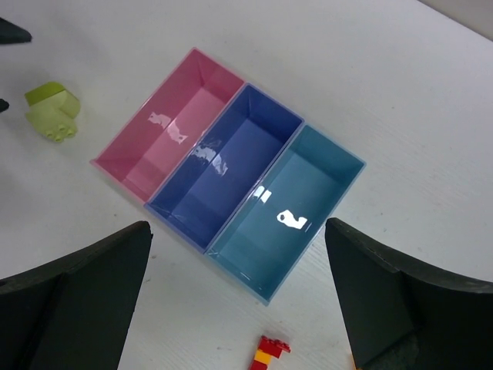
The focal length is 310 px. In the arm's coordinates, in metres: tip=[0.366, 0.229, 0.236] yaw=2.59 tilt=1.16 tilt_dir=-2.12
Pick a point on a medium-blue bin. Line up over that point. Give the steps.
Medium-blue bin: at (263, 243)
Where the gripper would land: (246, 254)
Error right in the picture ≈ 0.019 m
Error up in the picture ≈ 0.013 m
Picture right, in the arm's axes = (cos(yaw), sin(yaw)) = (cos(2.59), sin(2.59)) = (-0.852, 0.524)
Picture up, in the arm's axes = (-sin(yaw), cos(yaw)) = (-0.524, -0.852)
Move = error right × picture right + error up × picture up = 0.019 × (-0.852, 0.524) + 0.013 × (-0.524, -0.852) = (-0.023, -0.001) m
New position = tip + move = (0.366, 0.229) + (-0.023, -0.001) = (0.343, 0.228) m
Length of the move = √((-0.023)² + (-0.001)²) = 0.023 m
Lined up before the move (within 0.02 m)? 0.023 ≥ 0.02, so no
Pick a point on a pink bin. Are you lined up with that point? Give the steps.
Pink bin: at (172, 121)
Where the gripper would land: (246, 254)
Error right in the picture ≈ -0.093 m
Error up in the picture ≈ 0.166 m
Picture right, in the arm's axes = (cos(yaw), sin(yaw)) = (cos(2.59), sin(2.59)) = (-0.852, 0.524)
Picture up, in the arm's axes = (-sin(yaw), cos(yaw)) = (-0.524, -0.852)
Move = error right × picture right + error up × picture up = -0.093 × (-0.852, 0.524) + 0.166 × (-0.524, -0.852) = (-0.008, -0.190) m
New position = tip + move = (0.366, 0.229) + (-0.008, -0.190) = (0.358, 0.039) m
Length of the move = √((-0.008)² + (-0.190)²) = 0.190 m
Lined up (within 0.02 m)? 0.190 ≥ 0.02, so no
